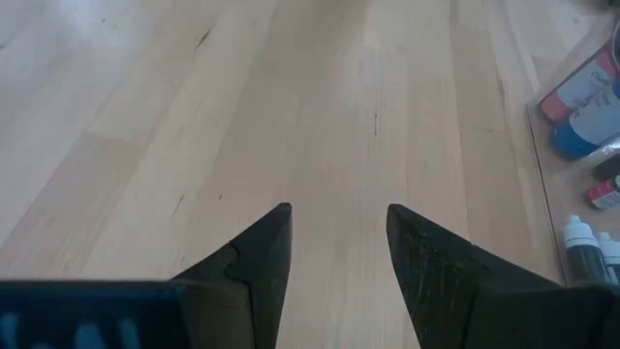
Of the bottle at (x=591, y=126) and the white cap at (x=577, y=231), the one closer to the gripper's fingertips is the white cap.
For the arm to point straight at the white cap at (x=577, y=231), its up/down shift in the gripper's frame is 53 mm down.
